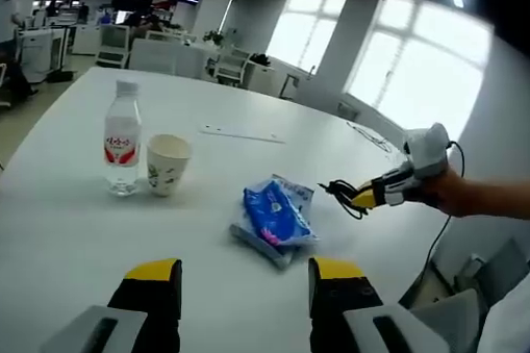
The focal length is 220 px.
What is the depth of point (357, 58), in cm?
248.5
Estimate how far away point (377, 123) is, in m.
2.34
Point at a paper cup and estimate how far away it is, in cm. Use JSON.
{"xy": [166, 162], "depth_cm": 29.9}
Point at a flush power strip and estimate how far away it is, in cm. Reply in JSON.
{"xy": [242, 133], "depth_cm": 65.4}
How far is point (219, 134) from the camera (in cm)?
59.9
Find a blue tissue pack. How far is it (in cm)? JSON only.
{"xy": [271, 217], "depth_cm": 34.8}
